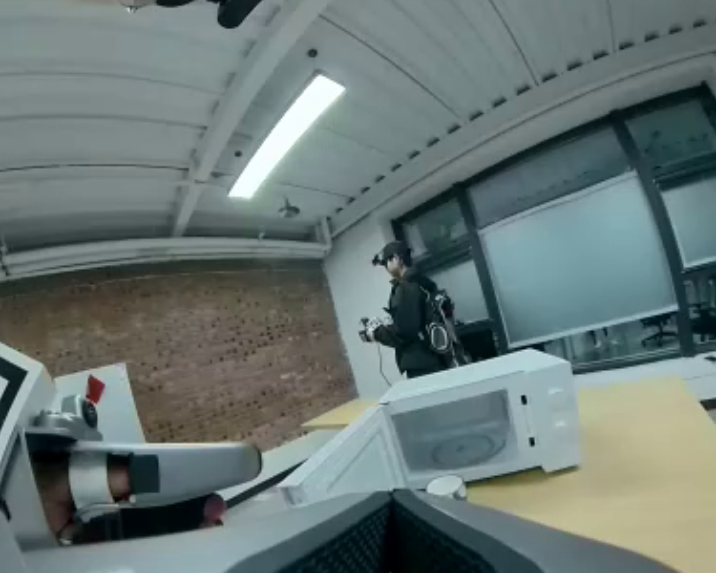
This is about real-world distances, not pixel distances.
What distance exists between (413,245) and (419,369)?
219.2 centimetres

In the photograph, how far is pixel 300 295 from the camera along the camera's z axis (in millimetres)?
3795

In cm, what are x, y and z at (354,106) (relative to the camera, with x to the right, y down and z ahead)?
(-5.7, -141.0, 218.5)

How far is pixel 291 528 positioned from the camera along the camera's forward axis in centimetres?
6.4

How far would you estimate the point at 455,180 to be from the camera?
10.133 ft

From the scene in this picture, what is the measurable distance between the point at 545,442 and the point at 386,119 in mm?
2629

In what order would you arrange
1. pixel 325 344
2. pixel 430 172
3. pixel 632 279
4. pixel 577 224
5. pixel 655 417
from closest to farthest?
pixel 655 417 < pixel 632 279 < pixel 577 224 < pixel 430 172 < pixel 325 344

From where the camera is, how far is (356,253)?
3769 mm

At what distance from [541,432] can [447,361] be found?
118.0 cm

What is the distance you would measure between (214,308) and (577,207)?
3762mm

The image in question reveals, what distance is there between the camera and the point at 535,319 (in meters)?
2.524

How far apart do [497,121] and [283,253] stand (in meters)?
2.667

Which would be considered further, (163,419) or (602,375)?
(163,419)

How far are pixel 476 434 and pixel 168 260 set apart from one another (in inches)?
127.09

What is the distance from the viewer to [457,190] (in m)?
3.113

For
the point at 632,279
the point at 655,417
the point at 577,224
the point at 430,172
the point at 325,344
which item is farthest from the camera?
the point at 325,344

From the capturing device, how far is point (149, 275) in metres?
2.687

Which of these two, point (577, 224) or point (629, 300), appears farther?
point (577, 224)

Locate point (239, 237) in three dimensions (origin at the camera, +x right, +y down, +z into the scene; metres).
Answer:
(-1.382, -0.598, 3.399)

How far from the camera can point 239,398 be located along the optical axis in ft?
9.347

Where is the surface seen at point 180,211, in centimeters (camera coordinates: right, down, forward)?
(-158.4, -72.4, 248.8)

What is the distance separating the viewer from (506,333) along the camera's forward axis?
271.4 cm

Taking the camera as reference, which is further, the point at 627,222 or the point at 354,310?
the point at 354,310
